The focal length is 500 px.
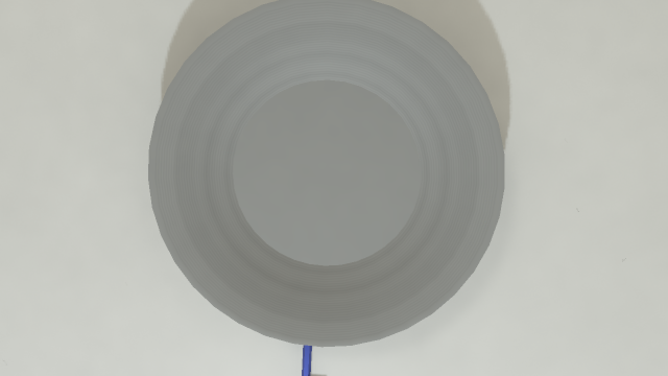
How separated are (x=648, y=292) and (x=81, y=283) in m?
0.29

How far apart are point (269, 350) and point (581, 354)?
165 mm

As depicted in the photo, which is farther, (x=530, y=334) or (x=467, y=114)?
(x=530, y=334)

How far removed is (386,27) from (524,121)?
0.269 feet

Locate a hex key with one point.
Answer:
(306, 360)

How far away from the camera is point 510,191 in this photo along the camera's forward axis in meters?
0.25

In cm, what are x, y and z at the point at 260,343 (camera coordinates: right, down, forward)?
(-3.9, 8.3, 27.0)

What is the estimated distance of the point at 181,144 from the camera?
23.5 centimetres

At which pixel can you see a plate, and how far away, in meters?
(326,170), 0.247 meters

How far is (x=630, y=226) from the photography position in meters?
0.25

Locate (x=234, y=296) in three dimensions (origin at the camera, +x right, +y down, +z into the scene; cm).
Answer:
(-4.9, 5.3, 24.6)

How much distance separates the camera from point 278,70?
0.769 feet

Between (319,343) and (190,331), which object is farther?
(190,331)

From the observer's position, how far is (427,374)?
26.9 cm

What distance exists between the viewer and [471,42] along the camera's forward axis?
0.24m

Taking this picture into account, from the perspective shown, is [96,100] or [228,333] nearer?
[96,100]

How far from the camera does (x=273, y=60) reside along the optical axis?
0.23m

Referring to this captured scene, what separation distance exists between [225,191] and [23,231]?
0.11 meters

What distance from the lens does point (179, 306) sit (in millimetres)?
267
